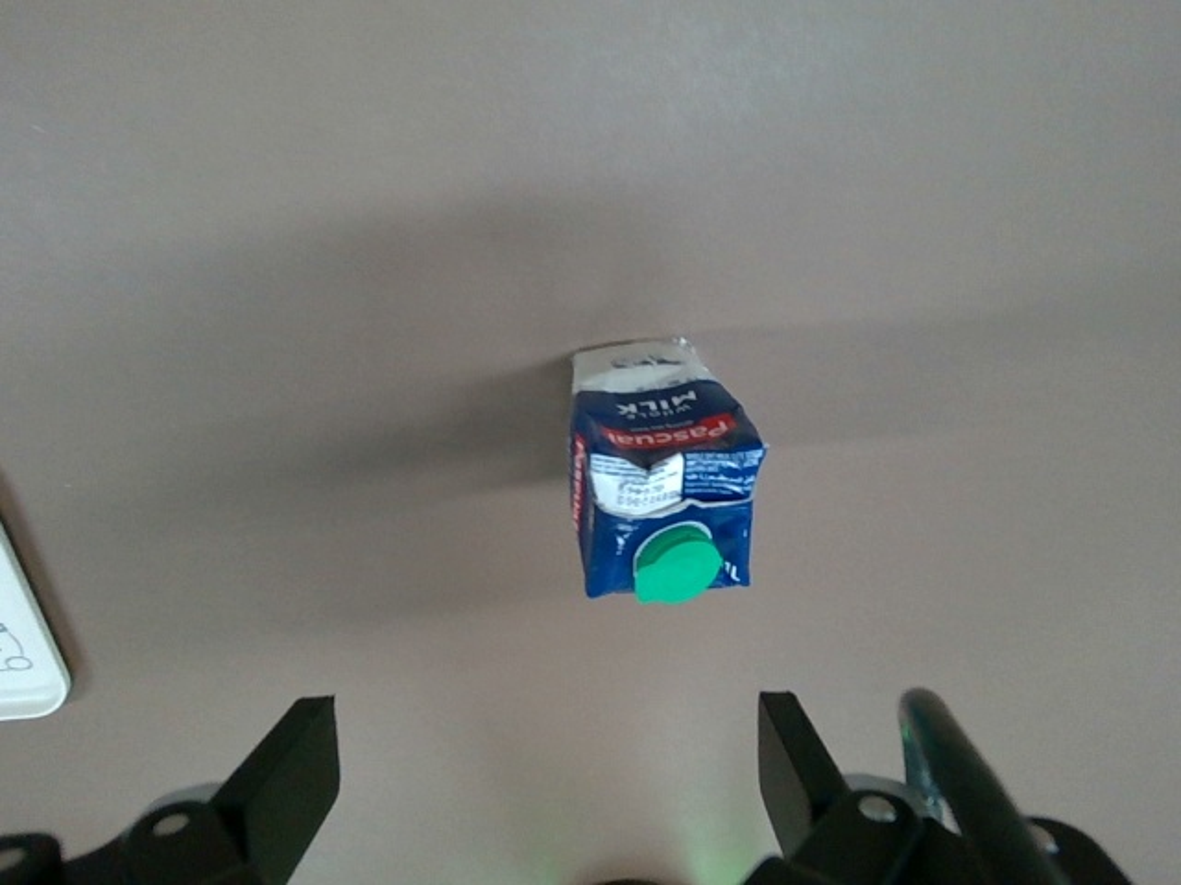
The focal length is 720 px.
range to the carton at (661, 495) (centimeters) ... 25.7
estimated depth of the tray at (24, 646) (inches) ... 20.6
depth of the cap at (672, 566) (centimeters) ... 26.5
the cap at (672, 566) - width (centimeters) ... 3.2
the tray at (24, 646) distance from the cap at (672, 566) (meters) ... 0.529
